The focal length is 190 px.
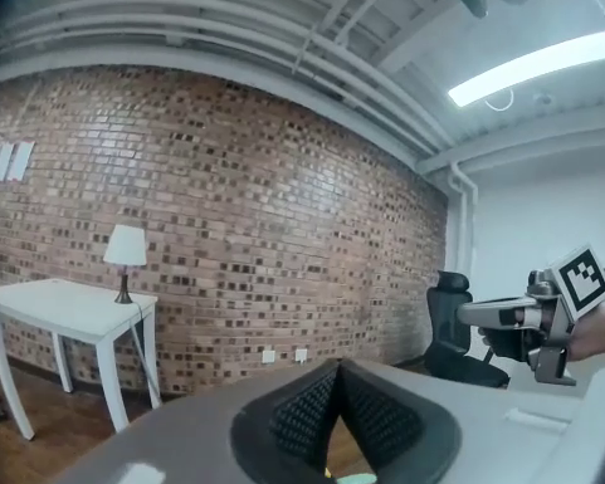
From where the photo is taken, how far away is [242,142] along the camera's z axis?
1.29 meters

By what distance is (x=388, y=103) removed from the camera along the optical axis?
1.38 meters

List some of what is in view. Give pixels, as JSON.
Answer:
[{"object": "teal handle", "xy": [356, 480]}]

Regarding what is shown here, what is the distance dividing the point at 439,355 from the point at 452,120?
2.45 m

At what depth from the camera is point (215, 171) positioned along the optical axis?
1.22 m

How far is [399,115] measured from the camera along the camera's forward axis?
146.7 cm

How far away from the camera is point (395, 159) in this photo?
6.173 feet

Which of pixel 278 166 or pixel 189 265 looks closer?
pixel 189 265

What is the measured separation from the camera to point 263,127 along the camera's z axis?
135.8 cm

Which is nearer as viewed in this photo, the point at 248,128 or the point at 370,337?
the point at 248,128

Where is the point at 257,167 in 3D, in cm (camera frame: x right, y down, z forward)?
(-32.6, -52.5, 132.5)

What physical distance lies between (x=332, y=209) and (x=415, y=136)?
1.35 metres

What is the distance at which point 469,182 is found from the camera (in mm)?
1649

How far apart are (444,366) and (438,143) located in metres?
2.20

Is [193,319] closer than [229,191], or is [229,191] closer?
[193,319]

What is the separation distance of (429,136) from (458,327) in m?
1.91

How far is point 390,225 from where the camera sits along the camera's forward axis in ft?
5.78

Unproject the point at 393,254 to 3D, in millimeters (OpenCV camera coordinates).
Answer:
(904, 115, 1749)
